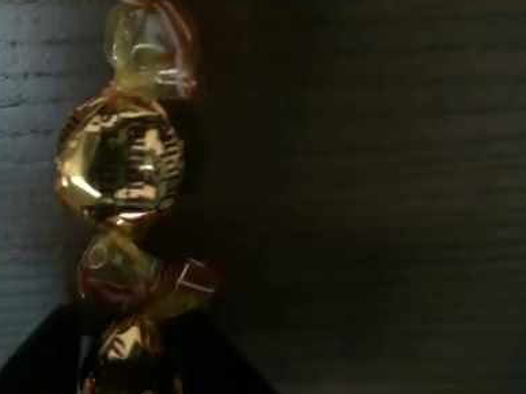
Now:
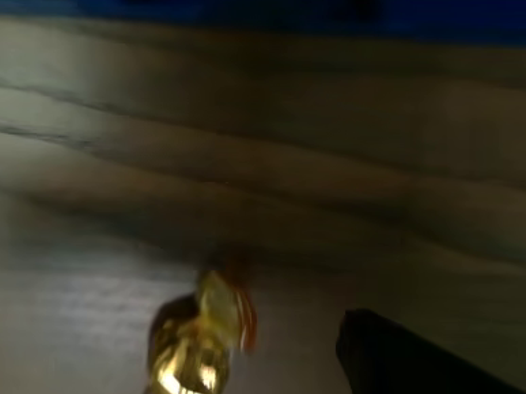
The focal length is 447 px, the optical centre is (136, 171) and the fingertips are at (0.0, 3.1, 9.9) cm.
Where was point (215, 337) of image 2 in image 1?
[140, 99]
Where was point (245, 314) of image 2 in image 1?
[178, 34]
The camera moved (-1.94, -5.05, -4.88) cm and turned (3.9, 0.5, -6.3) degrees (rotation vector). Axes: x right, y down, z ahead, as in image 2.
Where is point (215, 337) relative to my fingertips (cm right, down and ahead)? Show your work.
In image 1: (140, 99)
Lens distortion: small
Without the rotation = (140, 99) rotated by (-3.9, -0.5, 6.3) degrees = (142, 131)
Disparity in y = 131 − 337 = -206 px
Pixels from centre = 131 − 171 = -40 px
Depth = (focal length × move down − pixels from centre × move ahead) ÷ disparity = (447 × (-5.05) − (-40) × (-4.88)) ÷ (-206) = (-2257.35 − 195.2) ÷ (-206) = -2452.55 ÷ (-206) = 11.9 cm
Right of the camera = (x − centre x) × depth ÷ focal length = (215 − 136) × 11.9 ÷ 447 = 2.1 cm
Down from the camera = (y − centre y) × depth ÷ focal length = (337 − 171) × 11.9 ÷ 447 = 4.4 cm
Offset = (right, down, depth) − fingertips = (2.1, 4.4, 11.9) − (0.0, 3.1, 9.9) = (2.1, 1.3, 2.0) cm
Would the fingertips close on that exact spot? no
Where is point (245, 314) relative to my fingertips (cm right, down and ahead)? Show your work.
In image 1: (178, 34)
Lens distortion: small
Without the rotation = (178, 34) rotated by (-3.9, -0.5, 6.3) degrees = (186, 72)
Disparity in y = 72 − 314 = -242 px
Pixels from centre = 72 − 171 = -99 px
Depth = (focal length × move down − pixels from centre × move ahead) ÷ disparity = (447 × (-5.05) − (-99) × (-4.88)) ÷ (-242) = (-2257.35 − 483.12) ÷ (-242) = -2740.47 ÷ (-242) = 11.3 cm
Right of the camera = (x − centre x) × depth ÷ focal length = (245 − 136) × 11.3 ÷ 447 = 2.8 cm
Down from the camera = (y − centre y) × depth ÷ focal length = (314 − 171) × 11.3 ÷ 447 = 3.6 cm
Offset = (right, down, depth) − fingertips = (2.8, 3.6, 11.3) − (0.0, 3.1, 9.9) = (2.8, 0.5, 1.4) cm
Would the fingertips close on that exact spot? maybe
